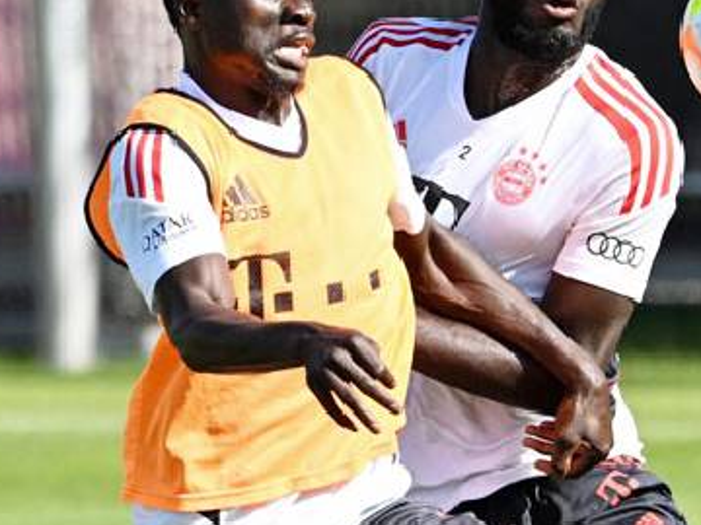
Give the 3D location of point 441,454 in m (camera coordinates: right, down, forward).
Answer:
(0.21, 0.44, 13.70)

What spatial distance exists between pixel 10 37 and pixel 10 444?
466 inches

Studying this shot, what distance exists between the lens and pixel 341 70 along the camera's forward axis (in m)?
12.3

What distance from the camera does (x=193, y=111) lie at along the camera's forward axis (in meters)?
11.4

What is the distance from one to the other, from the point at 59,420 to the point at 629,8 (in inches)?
369

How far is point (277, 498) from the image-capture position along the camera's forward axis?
11.4m

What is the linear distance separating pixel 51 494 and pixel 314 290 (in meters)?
14.9

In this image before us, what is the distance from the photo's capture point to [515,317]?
12.9 m

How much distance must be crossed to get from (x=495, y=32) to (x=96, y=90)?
949 inches

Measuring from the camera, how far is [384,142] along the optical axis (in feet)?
39.8

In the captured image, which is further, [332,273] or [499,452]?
[499,452]

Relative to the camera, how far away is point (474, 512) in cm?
1365

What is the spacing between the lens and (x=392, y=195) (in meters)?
12.1

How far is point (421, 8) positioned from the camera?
134ft

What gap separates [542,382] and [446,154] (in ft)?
3.08

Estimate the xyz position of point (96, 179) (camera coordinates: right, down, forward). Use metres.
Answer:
(-0.49, -0.16, 11.49)

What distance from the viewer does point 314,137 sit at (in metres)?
11.7

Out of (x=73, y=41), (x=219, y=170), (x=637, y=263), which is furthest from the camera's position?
(x=73, y=41)

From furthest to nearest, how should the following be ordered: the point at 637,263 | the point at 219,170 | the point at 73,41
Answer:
the point at 73,41, the point at 637,263, the point at 219,170

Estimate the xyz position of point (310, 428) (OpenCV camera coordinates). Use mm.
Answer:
(-77, 322, 11433)

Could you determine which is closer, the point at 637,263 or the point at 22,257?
the point at 637,263

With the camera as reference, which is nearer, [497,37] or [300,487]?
[300,487]

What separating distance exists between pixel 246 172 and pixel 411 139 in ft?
8.50
